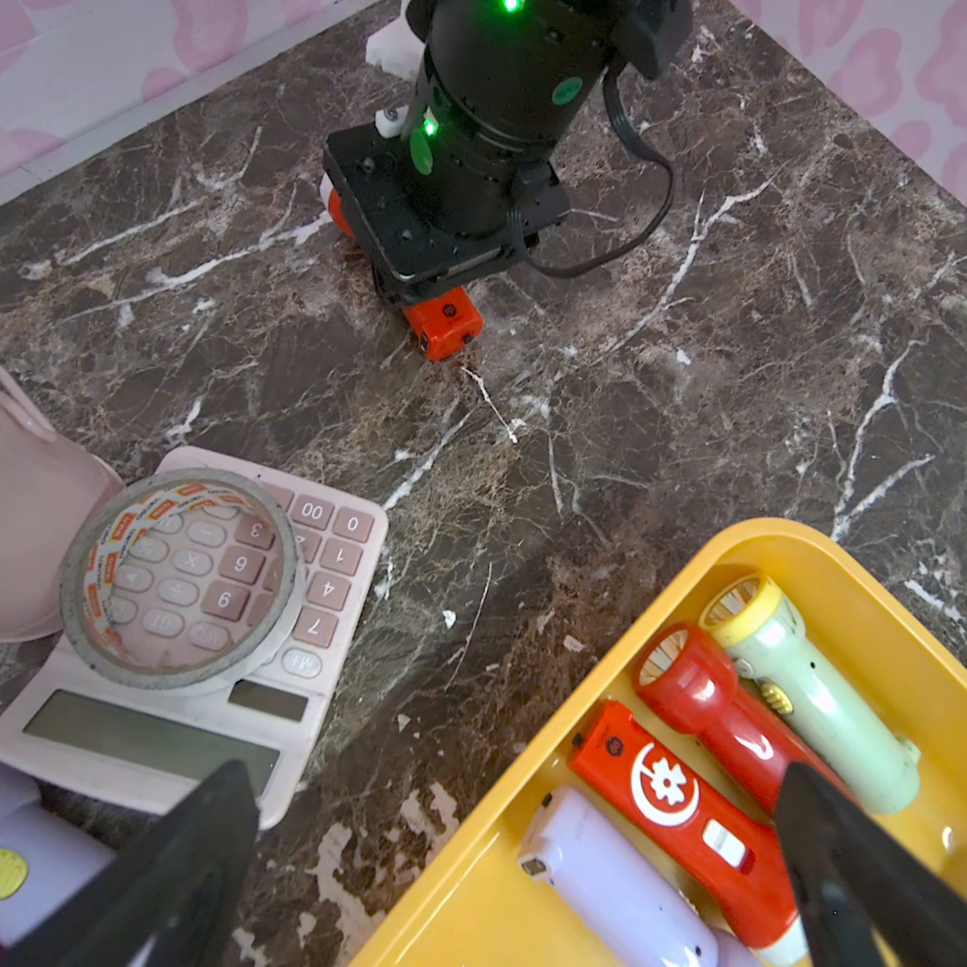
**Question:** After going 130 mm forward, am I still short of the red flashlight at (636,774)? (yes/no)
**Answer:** No.

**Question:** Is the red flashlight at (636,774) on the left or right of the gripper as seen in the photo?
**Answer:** right

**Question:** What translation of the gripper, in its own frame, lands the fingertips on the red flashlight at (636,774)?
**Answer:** Right 55 mm; down 135 mm; forward 101 mm.

